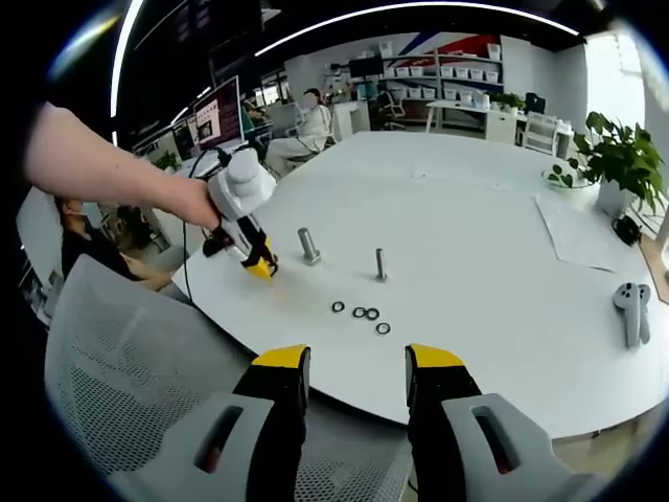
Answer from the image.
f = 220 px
What's farther from the viewpoint: the spot at (249, 275) or the spot at (442, 80)? The spot at (442, 80).
Please report the distance between the lens and the spot at (444, 89). 430 centimetres.
Please tell me the depth of the spot at (446, 81) as seen from the camera. 413 centimetres.
distance the spot at (442, 80) and the spot at (454, 306) 653 centimetres.
Work out which of the spot at (509, 331) and the spot at (453, 118) is closer to the camera. The spot at (509, 331).
What depth would a depth sensor at the camera report for the spot at (454, 306)? 28 centimetres.
What's the 3D distance the spot at (446, 81) to the spot at (509, 331)? 656 centimetres.
